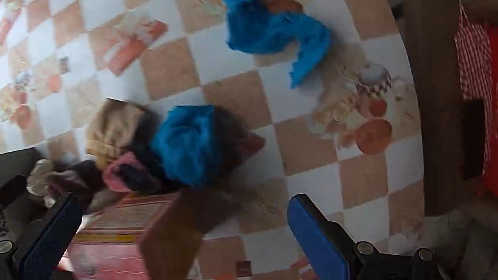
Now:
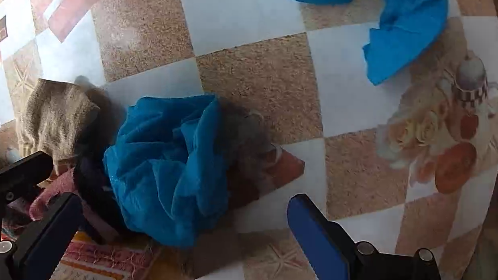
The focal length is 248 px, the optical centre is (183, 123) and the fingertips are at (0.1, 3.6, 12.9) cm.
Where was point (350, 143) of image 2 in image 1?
[290, 126]
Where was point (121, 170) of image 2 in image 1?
[167, 141]
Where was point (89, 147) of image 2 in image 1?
[139, 138]
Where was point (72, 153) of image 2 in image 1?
[130, 141]
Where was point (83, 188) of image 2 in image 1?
[141, 159]
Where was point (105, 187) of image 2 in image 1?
[154, 159]
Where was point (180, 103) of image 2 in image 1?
[195, 108]
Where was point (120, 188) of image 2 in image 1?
[166, 153]
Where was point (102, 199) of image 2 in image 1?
[152, 165]
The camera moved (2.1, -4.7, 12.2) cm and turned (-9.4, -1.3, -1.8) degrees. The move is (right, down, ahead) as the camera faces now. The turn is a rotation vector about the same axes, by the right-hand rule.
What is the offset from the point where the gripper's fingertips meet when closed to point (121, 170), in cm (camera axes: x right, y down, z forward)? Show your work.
Match in image 1: (167, 141)
Lens distortion: small
With the camera's turn undone = (167, 141) rotated by (9.4, 1.3, 1.8) degrees = (173, 100)
Disparity in y = 100 - 170 = -70 px
Pixels from centre = 100 - 123 = -23 px
Depth = (focal length × move down - pixels from centre × move ahead) / disparity = (248 × (-4.7) - (-23) × 12.2) / (-70) = (-1165.6 - (-280.6)) / (-70) = -885 / (-70) = 12.6 cm
Right of the camera ≈ -3.3 cm
Down from the camera ≈ 2.5 cm
From the fingertips = (right, down, depth) - fingertips = (-3.3, 2.5, 12.6) - (0.1, 3.6, 12.9) = (-3.4, -1.1, -0.3) cm
Between the fingers? maybe
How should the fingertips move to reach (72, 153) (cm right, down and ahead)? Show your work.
Match in image 1: (130, 141)
Lens distortion: too large to triangulate
Depth ≈ 15.4 cm
Right of the camera ≈ -7.5 cm
Down from the camera ≈ 2.0 cm
From the fingertips = (right, down, depth) - fingertips = (-7.5, 2.0, 15.4) - (0.1, 3.6, 12.9) = (-7.6, -1.6, 2.5) cm
Between the fingers? no
